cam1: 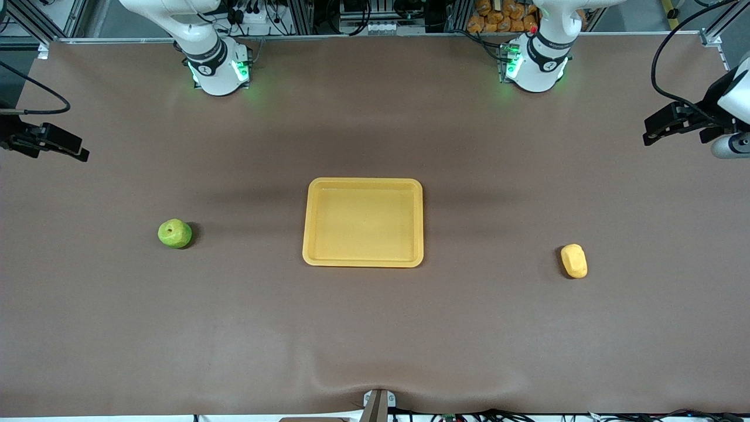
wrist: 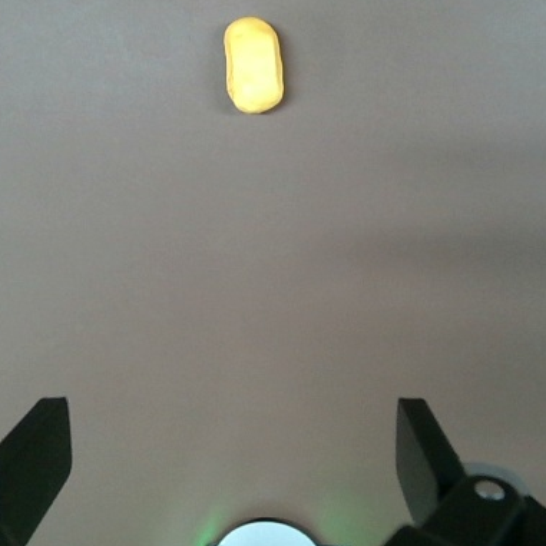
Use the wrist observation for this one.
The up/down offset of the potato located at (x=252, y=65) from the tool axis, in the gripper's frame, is 18.1 cm up.
